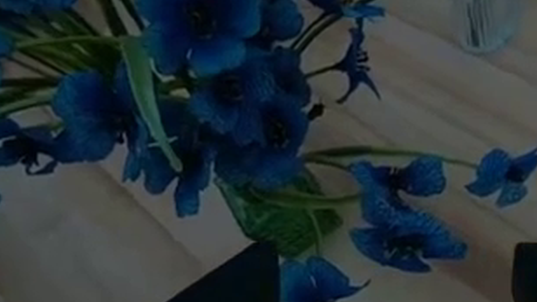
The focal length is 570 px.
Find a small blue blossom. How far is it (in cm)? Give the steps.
Pixel: (504, 171)
Endpoints: (485, 155), (529, 177)
Apparent size = √((529 - 485)² + (177 - 155)²) = 49 px
Physical size ≈ 2.0 cm
Distance from the camera = focal length × physical size / apparent size = 570 × 2.0 / 49 = 23.3 cm
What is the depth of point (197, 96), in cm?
16.2
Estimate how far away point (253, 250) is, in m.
0.10
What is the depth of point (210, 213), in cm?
45.1
